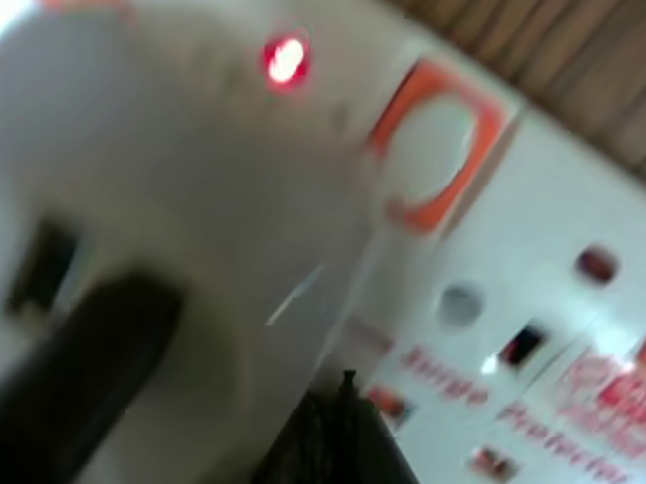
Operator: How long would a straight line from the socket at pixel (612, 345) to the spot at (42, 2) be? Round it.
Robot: approx 0.10 m
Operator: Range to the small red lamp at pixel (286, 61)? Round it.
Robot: 0.08 m, roughly.
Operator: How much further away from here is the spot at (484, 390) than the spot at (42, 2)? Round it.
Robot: Approximately 0.02 m.
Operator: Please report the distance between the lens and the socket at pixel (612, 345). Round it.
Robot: I'd estimate 0.09 m.
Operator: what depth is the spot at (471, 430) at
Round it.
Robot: It's about 0.10 m away.
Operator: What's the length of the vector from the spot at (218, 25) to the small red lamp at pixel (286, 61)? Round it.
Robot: Roughly 0.01 m.
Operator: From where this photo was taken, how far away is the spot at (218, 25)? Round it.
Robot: Its depth is about 0.08 m.
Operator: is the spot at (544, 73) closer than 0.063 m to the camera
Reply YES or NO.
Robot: NO
